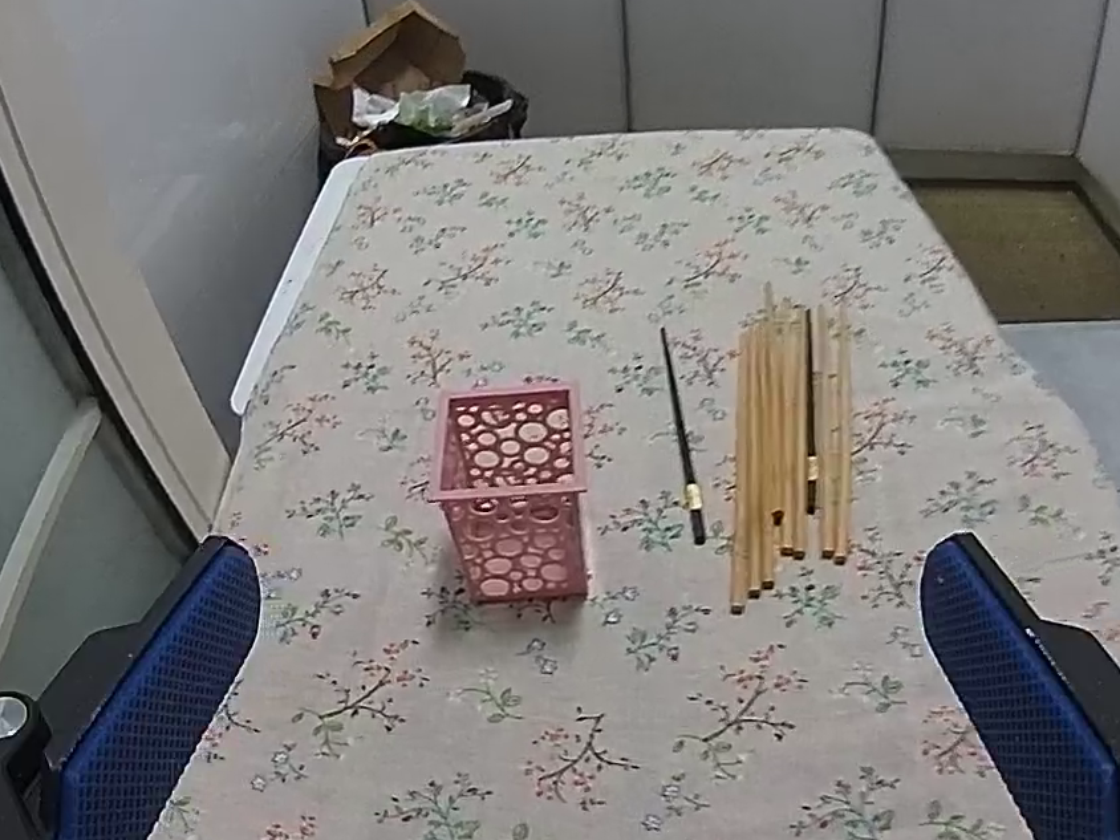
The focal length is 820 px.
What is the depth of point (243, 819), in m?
0.331
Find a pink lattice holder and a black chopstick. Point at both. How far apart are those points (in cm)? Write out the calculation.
Pink lattice holder: pixel (516, 532), depth ~ 41.1 cm
Black chopstick: pixel (694, 503), depth ~ 49.4 cm
Difference in the image plane ~ 10.2 cm
Depth difference = 49.4 - 41.1 = 8.3 cm
Distance = sqrt(difference in the image plane**2 + depth difference**2) = sqrt(10.2**2 + 8.3**2) = 13.2 cm
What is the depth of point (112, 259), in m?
0.410
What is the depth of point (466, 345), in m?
0.624
